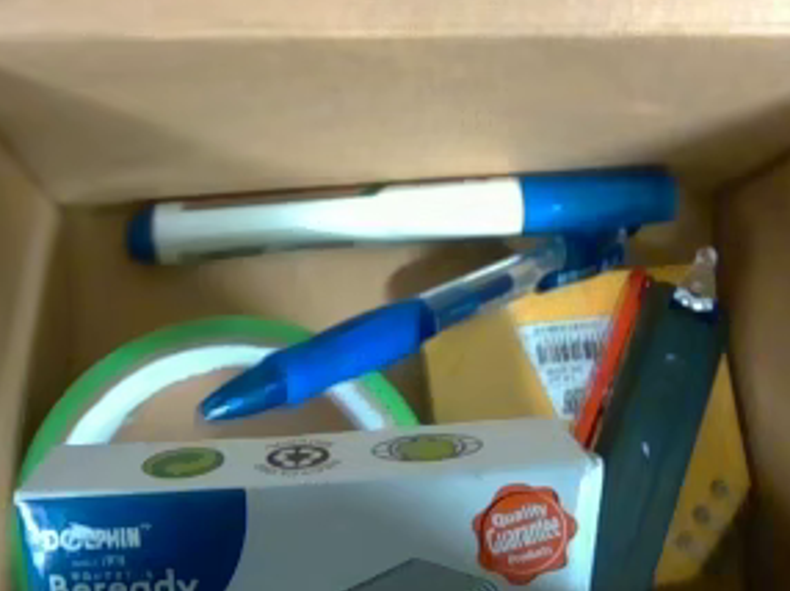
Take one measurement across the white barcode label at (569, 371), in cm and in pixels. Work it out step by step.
True size: about 2.4 cm
Edges: (564, 323), (574, 416)
Size in the image = sqrt((574 - 564)^2 + (416 - 323)^2) = 94 px
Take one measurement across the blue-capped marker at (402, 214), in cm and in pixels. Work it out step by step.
True size: about 13.9 cm
Edges: (127, 235), (675, 194)
Size in the image = sqrt((675 - 127)^2 + (235 - 194)^2) = 550 px
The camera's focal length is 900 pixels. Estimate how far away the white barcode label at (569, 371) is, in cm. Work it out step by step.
Depth = focal length * true size / size in the image = 900 * 2.4 / 94 = 23.0 cm
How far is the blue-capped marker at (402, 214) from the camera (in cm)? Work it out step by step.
Depth = focal length * true size / size in the image = 900 * 13.9 / 550 = 22.7 cm
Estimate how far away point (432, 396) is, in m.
0.231
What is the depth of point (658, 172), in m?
0.221
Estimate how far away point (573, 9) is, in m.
0.148
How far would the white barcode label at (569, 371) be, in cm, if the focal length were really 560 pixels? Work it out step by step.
Depth = focal length * true size / size in the image = 560 * 2.4 / 94 = 14.3 cm
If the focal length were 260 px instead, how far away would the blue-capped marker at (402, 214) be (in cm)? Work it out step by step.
Depth = focal length * true size / size in the image = 260 * 13.9 / 550 = 6.6 cm
